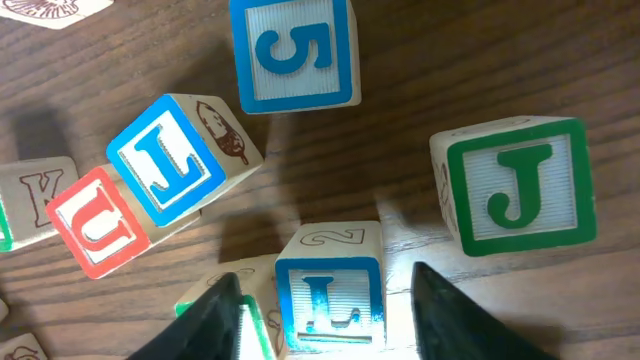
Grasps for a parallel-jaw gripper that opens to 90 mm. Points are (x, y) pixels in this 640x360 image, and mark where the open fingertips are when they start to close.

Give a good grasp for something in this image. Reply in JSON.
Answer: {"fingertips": [[481, 70], [482, 266]]}

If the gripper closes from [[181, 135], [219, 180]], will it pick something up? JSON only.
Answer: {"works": false, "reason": "too_narrow"}

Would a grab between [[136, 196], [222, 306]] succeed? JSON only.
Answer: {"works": false, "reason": "finger_hits_object"}

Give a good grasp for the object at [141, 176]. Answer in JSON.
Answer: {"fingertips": [[152, 92], [245, 225]]}

